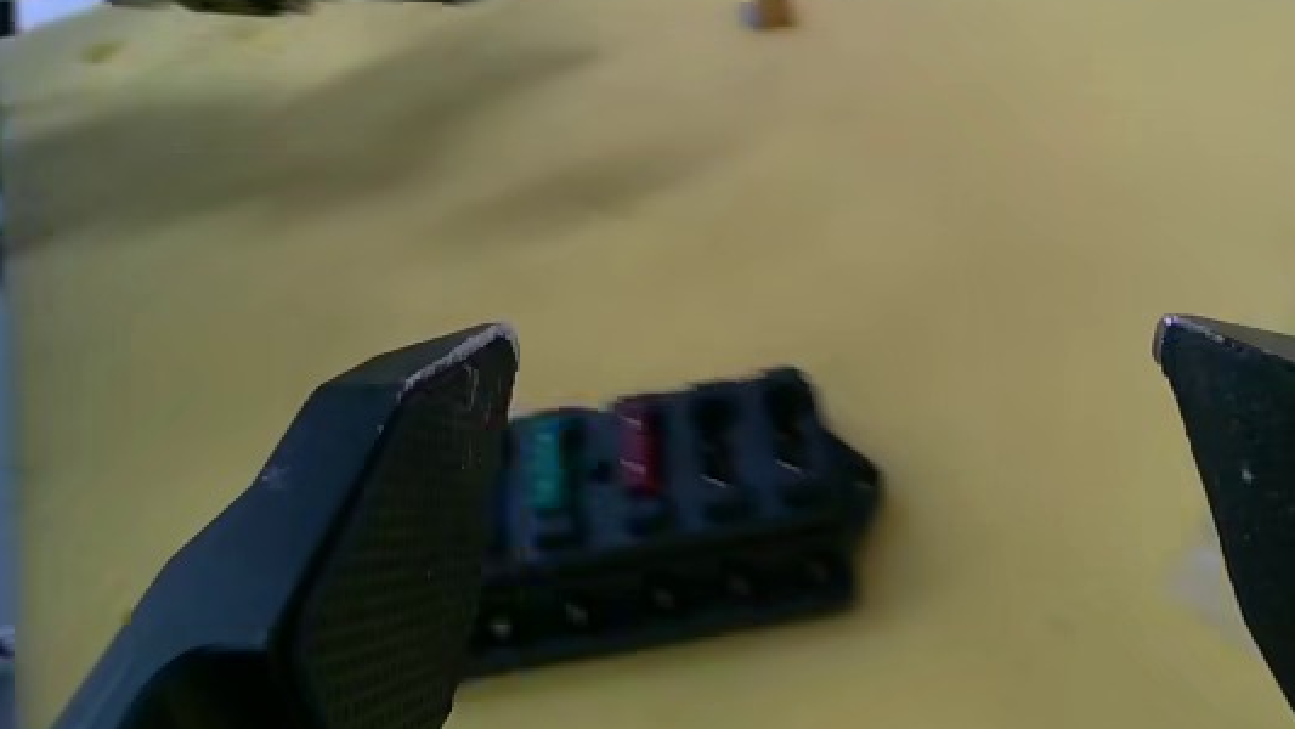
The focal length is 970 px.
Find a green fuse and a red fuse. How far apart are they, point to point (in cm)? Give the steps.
Green fuse: at (545, 458), depth ~ 19.4 cm
Red fuse: at (637, 433), depth ~ 19.8 cm
Difference across the image ~ 1.8 cm
Depth difference = 19.8 - 19.4 = 0.4 cm
Straight-line distance = sqrt(difference across the image**2 + depth difference**2) = sqrt(1.8**2 + 0.4**2) = 1.8 cm
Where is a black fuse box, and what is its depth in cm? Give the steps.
Position in the image: (696, 511)
Edges: (643, 397), (687, 638)
Size in pixels = sqrt((687 - 643)**2 + (638 - 397)**2) = 245 px
True size ~ 5.0 cm
Depth = focal length * true size / size in pixels = 970 * 5.0 / 245 = 19.8 cm
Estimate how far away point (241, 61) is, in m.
0.371
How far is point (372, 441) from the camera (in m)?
0.070
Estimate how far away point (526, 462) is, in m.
0.194
